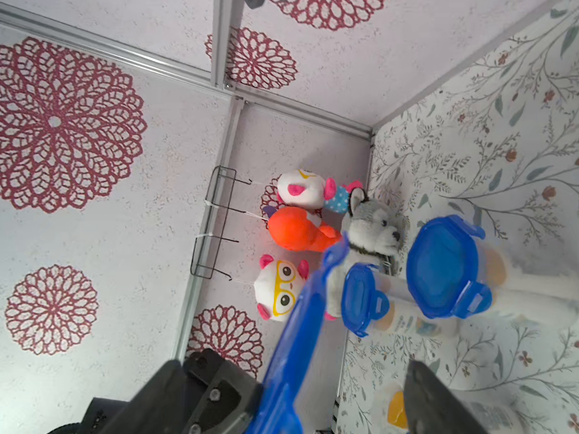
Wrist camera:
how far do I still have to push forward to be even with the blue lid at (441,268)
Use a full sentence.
The blue lid at (441,268) lies ahead of the gripper tips, along the gripper axis, by 171 millimeters.

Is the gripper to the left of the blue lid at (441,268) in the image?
Yes.

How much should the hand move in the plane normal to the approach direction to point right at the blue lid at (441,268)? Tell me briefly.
Go 132 millimeters to the right and 92 millimeters down.

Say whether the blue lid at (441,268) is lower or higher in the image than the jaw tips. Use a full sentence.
The blue lid at (441,268) is higher in the image.

